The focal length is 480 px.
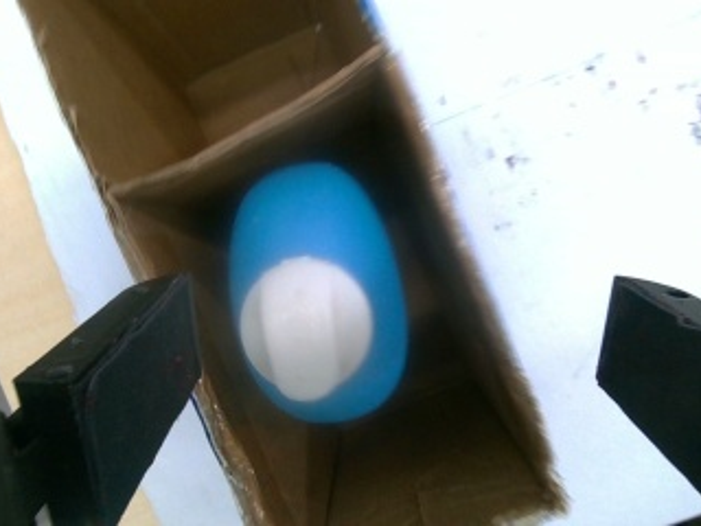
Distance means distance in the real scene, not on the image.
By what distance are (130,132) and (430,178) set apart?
0.401ft

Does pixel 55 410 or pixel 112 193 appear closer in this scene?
pixel 55 410

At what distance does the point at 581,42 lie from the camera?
0.30m

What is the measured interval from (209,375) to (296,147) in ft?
0.30

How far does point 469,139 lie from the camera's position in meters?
0.30

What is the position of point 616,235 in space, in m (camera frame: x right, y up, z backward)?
(0.169, 0.017, -0.300)

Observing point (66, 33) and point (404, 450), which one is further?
point (404, 450)

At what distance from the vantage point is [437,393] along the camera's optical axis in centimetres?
29.5

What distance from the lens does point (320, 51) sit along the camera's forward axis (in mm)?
301

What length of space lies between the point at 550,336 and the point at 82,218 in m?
0.32

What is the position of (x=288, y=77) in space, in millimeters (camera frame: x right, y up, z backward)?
(-40, 119, -304)

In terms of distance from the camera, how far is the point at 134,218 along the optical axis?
0.503 feet

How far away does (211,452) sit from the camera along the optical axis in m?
0.32

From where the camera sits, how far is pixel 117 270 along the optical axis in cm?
32.0

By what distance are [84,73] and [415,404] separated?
23.8 centimetres

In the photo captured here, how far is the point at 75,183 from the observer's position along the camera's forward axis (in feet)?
1.05

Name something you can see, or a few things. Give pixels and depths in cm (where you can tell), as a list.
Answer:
- box (158, 132): 22.0 cm
- cardboard divider (248, 132): 14.5 cm
- bottle (318, 296)

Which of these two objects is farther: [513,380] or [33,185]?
[33,185]
